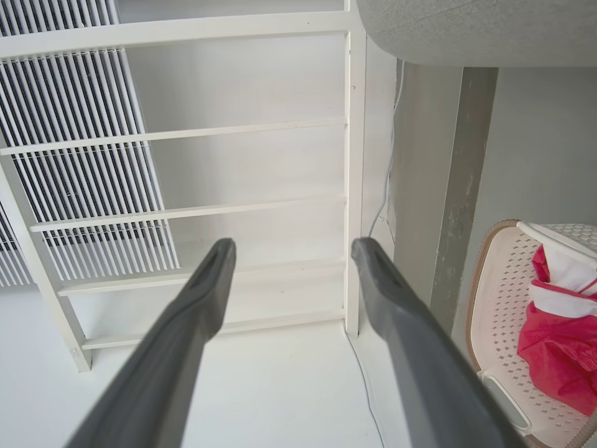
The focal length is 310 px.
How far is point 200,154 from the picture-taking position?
925mm

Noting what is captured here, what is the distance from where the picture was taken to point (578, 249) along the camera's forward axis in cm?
33.2

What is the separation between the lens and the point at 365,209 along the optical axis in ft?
3.40

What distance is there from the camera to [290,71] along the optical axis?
2.850 ft

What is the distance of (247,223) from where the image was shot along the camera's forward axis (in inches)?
40.18

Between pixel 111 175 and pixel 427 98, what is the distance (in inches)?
30.82

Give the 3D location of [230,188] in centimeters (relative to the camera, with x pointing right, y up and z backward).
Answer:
(-22.1, 11.5, -98.1)

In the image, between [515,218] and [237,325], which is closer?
[515,218]

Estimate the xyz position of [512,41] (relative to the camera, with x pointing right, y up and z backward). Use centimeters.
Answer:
(13.2, 11.3, -18.6)

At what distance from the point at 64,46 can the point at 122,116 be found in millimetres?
168

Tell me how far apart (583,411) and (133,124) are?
96.7 centimetres

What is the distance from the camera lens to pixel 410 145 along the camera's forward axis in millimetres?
801

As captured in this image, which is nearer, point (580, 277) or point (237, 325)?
point (580, 277)

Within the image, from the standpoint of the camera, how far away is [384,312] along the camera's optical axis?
3.21 inches

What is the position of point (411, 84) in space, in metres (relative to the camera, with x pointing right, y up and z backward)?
(0.282, 0.347, -0.760)

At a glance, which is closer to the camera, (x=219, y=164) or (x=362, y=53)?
(x=362, y=53)

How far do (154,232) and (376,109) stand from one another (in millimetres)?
740

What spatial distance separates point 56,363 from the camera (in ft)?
2.94

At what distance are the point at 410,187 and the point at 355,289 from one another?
32.6 cm

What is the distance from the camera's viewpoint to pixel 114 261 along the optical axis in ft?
2.81

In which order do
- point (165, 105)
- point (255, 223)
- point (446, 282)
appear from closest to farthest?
point (446, 282)
point (165, 105)
point (255, 223)

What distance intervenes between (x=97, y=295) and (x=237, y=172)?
60.6cm

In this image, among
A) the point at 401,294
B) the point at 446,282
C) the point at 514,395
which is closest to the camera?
the point at 401,294
